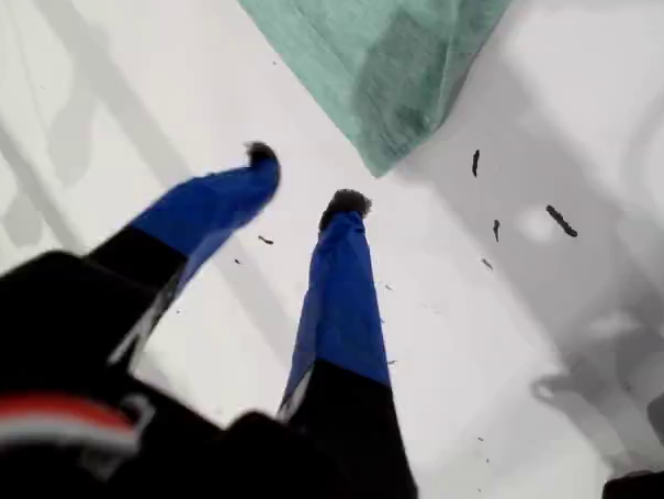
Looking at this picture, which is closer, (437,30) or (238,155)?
(437,30)

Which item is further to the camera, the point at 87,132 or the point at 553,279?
the point at 87,132

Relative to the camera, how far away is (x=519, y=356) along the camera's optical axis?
0.832ft

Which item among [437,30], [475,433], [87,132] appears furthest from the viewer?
[87,132]

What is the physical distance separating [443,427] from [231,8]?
0.241m

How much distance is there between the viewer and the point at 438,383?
0.282 meters

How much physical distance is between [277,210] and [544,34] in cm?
15.6

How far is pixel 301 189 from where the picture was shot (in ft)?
0.922

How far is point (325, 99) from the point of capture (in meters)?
0.253

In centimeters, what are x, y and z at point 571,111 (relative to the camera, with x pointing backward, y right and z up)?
(-20.4, 8.9, 5.1)

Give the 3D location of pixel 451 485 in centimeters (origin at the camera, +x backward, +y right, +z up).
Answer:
(-30.3, 6.6, -13.1)

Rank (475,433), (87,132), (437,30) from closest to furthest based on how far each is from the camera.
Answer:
(437,30) < (475,433) < (87,132)

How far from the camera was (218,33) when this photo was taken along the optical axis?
27.3 cm

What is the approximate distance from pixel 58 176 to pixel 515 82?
0.344 metres

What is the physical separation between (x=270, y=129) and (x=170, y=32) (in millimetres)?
80

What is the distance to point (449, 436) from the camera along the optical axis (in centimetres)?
29.2

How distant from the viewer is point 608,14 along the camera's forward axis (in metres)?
0.187

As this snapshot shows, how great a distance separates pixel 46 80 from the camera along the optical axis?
0.374 metres

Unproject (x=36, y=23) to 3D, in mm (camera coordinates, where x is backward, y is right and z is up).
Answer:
(-357, -196, 150)

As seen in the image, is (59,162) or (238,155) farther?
(59,162)

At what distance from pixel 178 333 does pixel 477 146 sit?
0.844 feet

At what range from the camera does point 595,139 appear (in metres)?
0.203

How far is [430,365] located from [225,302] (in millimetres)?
140
